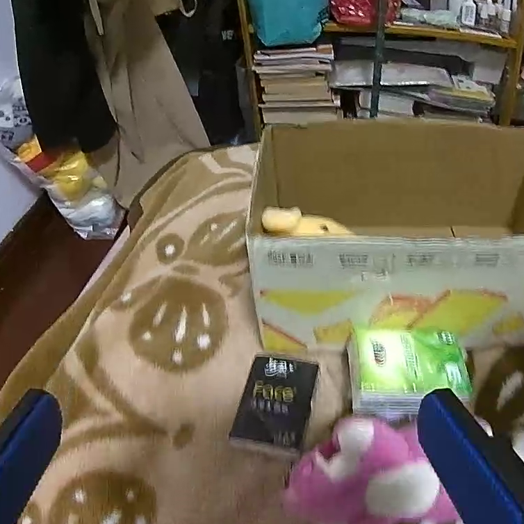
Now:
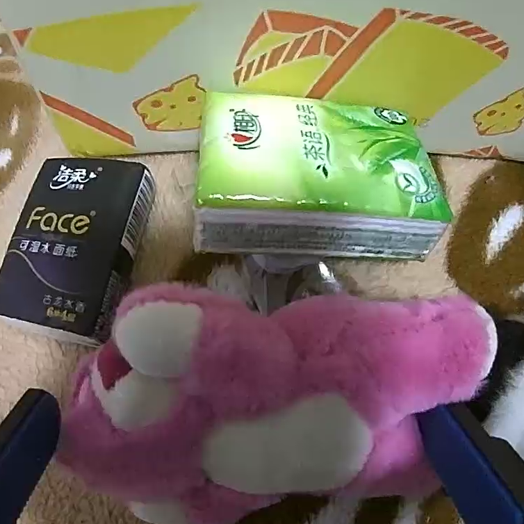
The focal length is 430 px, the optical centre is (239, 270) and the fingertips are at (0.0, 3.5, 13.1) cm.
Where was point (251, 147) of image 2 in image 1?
[382, 363]
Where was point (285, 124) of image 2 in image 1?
[397, 350]
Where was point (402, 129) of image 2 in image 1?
[451, 346]
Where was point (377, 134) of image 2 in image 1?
[439, 351]
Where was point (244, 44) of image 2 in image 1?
[377, 307]
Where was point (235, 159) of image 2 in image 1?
[375, 369]
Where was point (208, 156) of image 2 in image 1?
[362, 367]
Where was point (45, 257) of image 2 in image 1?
[268, 410]
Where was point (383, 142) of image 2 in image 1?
[442, 354]
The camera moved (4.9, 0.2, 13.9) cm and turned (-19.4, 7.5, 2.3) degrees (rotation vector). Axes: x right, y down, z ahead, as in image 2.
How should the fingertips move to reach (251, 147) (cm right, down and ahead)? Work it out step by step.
In image 1: (382, 363)
Lens distortion: too large to triangulate
Depth ≈ 11.5 cm
Right of the camera = (x − centre x) × depth ÷ focal length = (251 − 239) × 11.5 ÷ 430 = 0.3 cm
Down from the camera = (y − centre y) × depth ÷ focal length = (147 − 270) × 11.5 ÷ 430 = -3.3 cm
From the fingertips = (right, down, depth) − fingertips = (0.3, -3.3, 11.5) − (0.0, 3.5, 13.1) = (0.3, -6.8, -1.6) cm
Would the fingertips close on that exact spot? no
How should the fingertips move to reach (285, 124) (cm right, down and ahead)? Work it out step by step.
In image 1: (397, 350)
Lens distortion: too large to triangulate
Depth ≈ 12.2 cm
Right of the camera ≈ 1.4 cm
Down from the camera ≈ -4.3 cm
From the fingertips = (right, down, depth) − fingertips = (1.4, -4.3, 12.2) − (0.0, 3.5, 13.1) = (1.4, -7.8, -0.9) cm
Would the fingertips close on that exact spot? no
